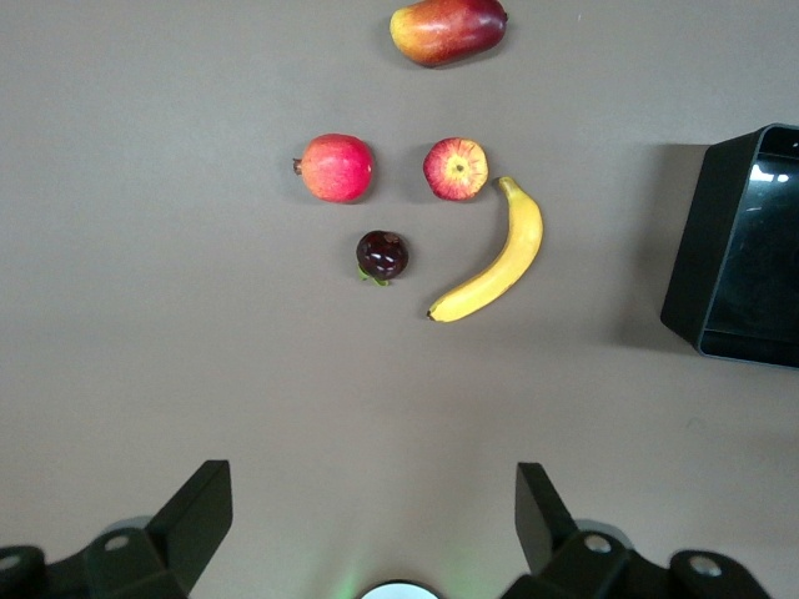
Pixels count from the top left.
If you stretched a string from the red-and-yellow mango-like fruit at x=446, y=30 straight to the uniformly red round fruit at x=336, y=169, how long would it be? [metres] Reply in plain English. The real-world distance between the red-and-yellow mango-like fruit at x=446, y=30 and the uniformly red round fruit at x=336, y=169 is approximately 0.182 metres.
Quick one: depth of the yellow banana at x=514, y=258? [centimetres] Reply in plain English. The camera is separated from the yellow banana at x=514, y=258 by 56.5 centimetres.
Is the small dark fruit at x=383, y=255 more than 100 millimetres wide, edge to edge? no
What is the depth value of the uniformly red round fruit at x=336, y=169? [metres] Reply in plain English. In camera coordinates, the uniformly red round fruit at x=336, y=169 has a depth of 0.518 metres.
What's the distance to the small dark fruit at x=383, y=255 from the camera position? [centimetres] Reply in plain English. The z-distance from the camera to the small dark fruit at x=383, y=255 is 55.2 centimetres.
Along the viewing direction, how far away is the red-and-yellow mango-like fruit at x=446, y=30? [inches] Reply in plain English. The red-and-yellow mango-like fruit at x=446, y=30 appears at a camera distance of 19.6 inches.
